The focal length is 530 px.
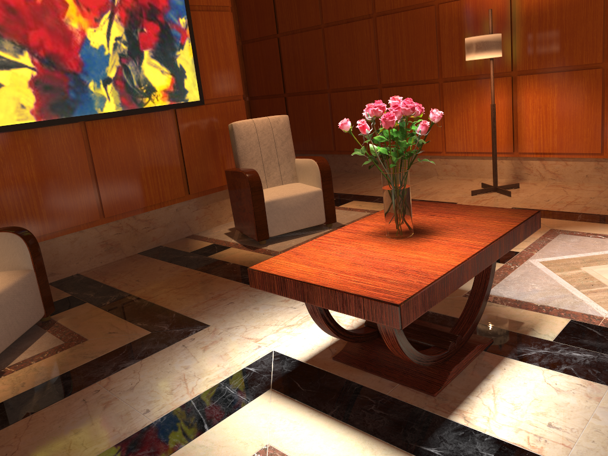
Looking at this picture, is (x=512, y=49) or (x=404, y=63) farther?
(x=404, y=63)

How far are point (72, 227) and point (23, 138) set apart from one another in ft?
2.39

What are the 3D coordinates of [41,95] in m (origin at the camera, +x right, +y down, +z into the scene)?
(-1.82, -0.77, 3.65)

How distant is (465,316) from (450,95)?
3786 millimetres

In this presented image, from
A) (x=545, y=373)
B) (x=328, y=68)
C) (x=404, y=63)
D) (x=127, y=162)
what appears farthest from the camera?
(x=328, y=68)

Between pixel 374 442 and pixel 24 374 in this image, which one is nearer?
pixel 374 442

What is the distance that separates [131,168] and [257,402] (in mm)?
2677

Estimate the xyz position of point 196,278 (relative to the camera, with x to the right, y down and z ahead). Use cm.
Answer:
(-74, 49, 362)

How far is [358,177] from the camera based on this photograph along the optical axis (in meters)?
6.54

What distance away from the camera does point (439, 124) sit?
5.82 m

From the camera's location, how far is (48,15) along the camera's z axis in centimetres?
364

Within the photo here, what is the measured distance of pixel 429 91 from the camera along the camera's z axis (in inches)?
229

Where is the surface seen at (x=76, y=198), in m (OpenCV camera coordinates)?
(-1.70, -0.06, 3.95)

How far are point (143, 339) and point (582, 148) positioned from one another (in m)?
4.20

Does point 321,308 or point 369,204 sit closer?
point 321,308

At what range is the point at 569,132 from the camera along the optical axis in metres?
4.93

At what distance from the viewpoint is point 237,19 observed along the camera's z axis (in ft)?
25.0

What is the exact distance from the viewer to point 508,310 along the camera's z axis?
2.64m

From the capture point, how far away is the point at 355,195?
5.59 m

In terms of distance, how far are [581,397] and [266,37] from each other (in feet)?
21.0

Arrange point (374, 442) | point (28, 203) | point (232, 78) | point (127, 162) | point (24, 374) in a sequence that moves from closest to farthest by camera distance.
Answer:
point (374, 442)
point (24, 374)
point (28, 203)
point (127, 162)
point (232, 78)

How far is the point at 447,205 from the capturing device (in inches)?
106

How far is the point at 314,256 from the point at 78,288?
2.28 m
